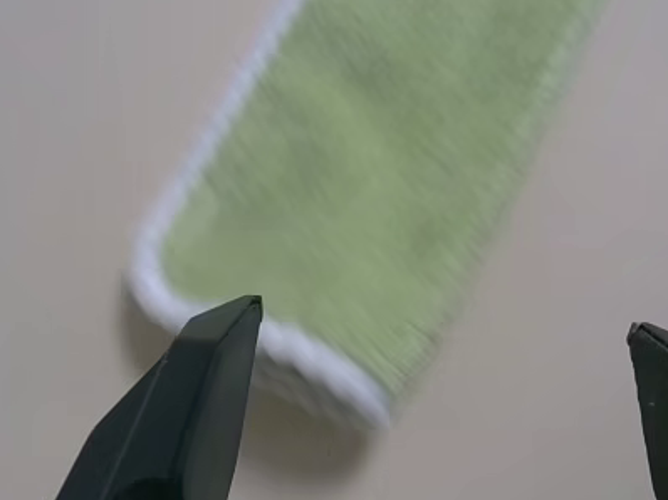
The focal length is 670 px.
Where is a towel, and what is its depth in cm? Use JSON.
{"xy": [349, 178], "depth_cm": 21.2}
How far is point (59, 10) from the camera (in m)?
0.241
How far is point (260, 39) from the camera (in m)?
0.225
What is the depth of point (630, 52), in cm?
24.6
